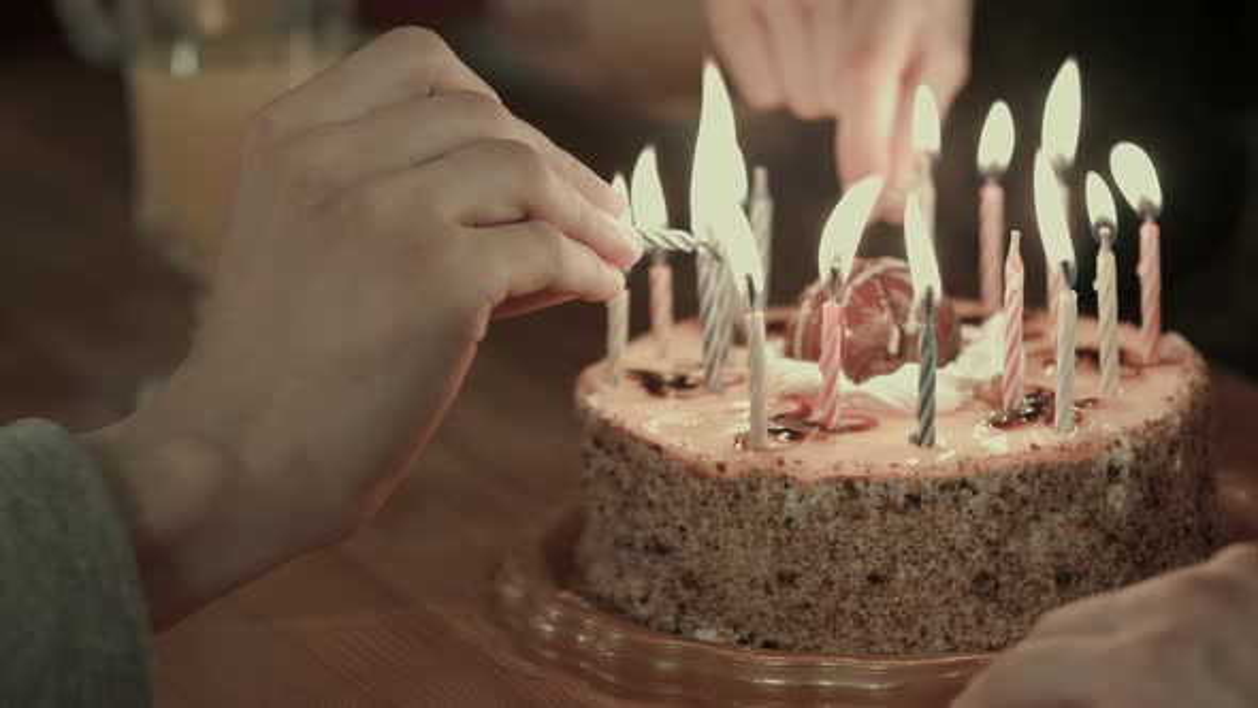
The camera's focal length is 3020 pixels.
Can you see whether the point at (x=305, y=384) or the lit candle near (x=704, y=212) is farther from the camera?
The lit candle near (x=704, y=212)
Compare the point at (x=1231, y=604) with the pink candle near (x=1013, y=327): which one is closer to the camera?
The point at (x=1231, y=604)
Could you estimate how far the cake with pink frosting near (x=883, y=493) is from the camera, in inches? Roughly is fine.
About 32 inches
What depth would a depth sensor at the camera report for the point at (x=308, y=359), in inches? Roughly is fine.
About 30 inches
The point at (x=1111, y=510) — depth, in inches? Roughly is fine.
About 32 inches
I'm wondering how far the lit candle near (x=704, y=212) is from the cake with pink frosting near (x=883, y=493). In inches, please. Roughly is fine.
About 5 inches
